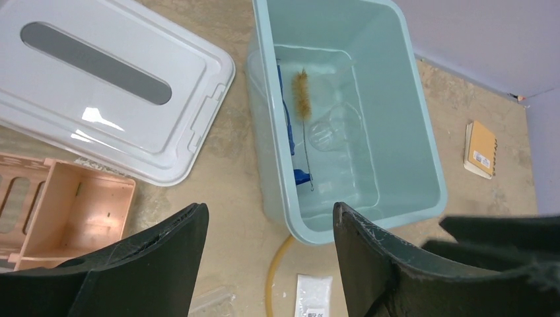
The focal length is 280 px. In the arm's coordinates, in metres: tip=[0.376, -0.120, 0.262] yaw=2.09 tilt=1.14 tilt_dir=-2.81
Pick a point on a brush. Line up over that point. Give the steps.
Brush: pixel (300, 87)
Spot straight below the gripper: (204, 226)
Offset right in the image ≈ 0.126 m
Offset up in the image ≈ 0.214 m
Image right, in the arm's axes = (cos(yaw), sin(yaw)) = (cos(2.09), sin(2.09)) = (-0.496, 0.868)
Image up, in the arm's axes = (-sin(yaw), cos(yaw)) = (-0.868, -0.496)
Move = offset right · image right + offset up · image up = 0.126 · (-0.496, 0.868) + 0.214 · (-0.868, -0.496) = (-0.248, 0.003) m
New position = tip + move = (0.376, -0.120) + (-0.248, 0.003) = (0.128, -0.117) m
Distance to move = √((-0.248)² + 0.003²) = 0.248 m
Lined up to begin with (within 0.02 m)? 0.248 ≥ 0.02, so no
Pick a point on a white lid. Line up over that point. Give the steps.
White lid: pixel (115, 82)
Spot straight below the gripper: (204, 226)
Offset right in the image ≈ -0.122 m
Offset up in the image ≈ 0.169 m
Image right, in the arm's axes = (cos(yaw), sin(yaw)) = (cos(2.09), sin(2.09)) = (-0.496, 0.868)
Image up, in the arm's axes = (-sin(yaw), cos(yaw)) = (-0.868, -0.496)
Move = offset right · image right + offset up · image up = -0.122 · (-0.496, 0.868) + 0.169 · (-0.868, -0.496) = (-0.086, -0.190) m
New position = tip + move = (0.376, -0.120) + (-0.086, -0.190) = (0.290, -0.310) m
Distance to move = √((-0.086)² + (-0.190)²) = 0.209 m
Lined up to begin with (within 0.02 m)? 0.209 ≥ 0.02, so no
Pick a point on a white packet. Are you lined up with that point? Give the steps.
White packet: pixel (314, 286)
Spot straight below the gripper: (204, 226)
Offset right in the image ≈ 0.161 m
Offset up in the image ≈ -0.082 m
Image right, in the arm's axes = (cos(yaw), sin(yaw)) = (cos(2.09), sin(2.09)) = (-0.496, 0.868)
Image up, in the arm's axes = (-sin(yaw), cos(yaw)) = (-0.868, -0.496)
Move = offset right · image right + offset up · image up = 0.161 · (-0.496, 0.868) + (-0.082) · (-0.868, -0.496) = (-0.009, 0.180) m
New position = tip + move = (0.376, -0.120) + (-0.009, 0.180) = (0.367, 0.060) m
Distance to move = √((-0.009)² + 0.180²) = 0.180 m
Lined up (within 0.02 m)? 0.180 ≥ 0.02, so no
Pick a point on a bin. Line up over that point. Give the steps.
Bin: pixel (341, 39)
Spot straight below the gripper: (204, 226)
Offset right in the image ≈ 0.171 m
Offset up in the image ≈ 0.279 m
Image right, in the arm's axes = (cos(yaw), sin(yaw)) = (cos(2.09), sin(2.09)) = (-0.496, 0.868)
Image up, in the arm's axes = (-sin(yaw), cos(yaw)) = (-0.868, -0.496)
Move = offset right · image right + offset up · image up = 0.171 · (-0.496, 0.868) + 0.279 · (-0.868, -0.496) = (-0.327, 0.010) m
New position = tip + move = (0.376, -0.120) + (-0.327, 0.010) = (0.049, -0.110) m
Distance to move = √((-0.327)² + 0.010²) = 0.327 m
Lined up to begin with (within 0.02 m)? 0.327 ≥ 0.02, so no
